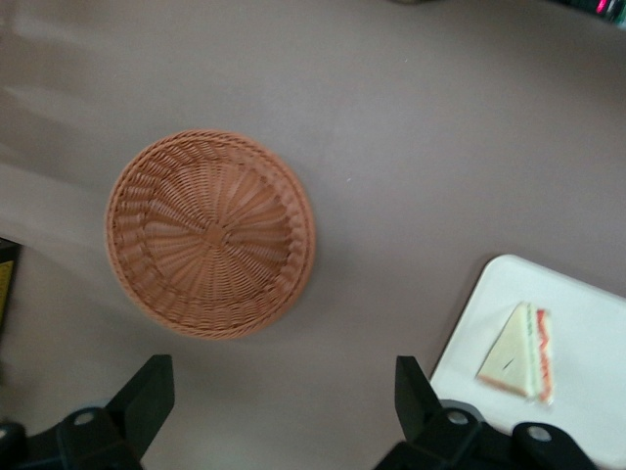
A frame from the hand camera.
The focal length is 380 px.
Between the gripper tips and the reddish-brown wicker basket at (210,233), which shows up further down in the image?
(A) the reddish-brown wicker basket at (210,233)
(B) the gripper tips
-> (B) the gripper tips
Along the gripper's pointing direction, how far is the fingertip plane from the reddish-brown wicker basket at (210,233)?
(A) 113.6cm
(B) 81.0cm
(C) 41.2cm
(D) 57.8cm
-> (C) 41.2cm
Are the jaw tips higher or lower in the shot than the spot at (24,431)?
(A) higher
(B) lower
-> (A) higher
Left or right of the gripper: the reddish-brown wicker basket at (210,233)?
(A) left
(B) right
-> (A) left
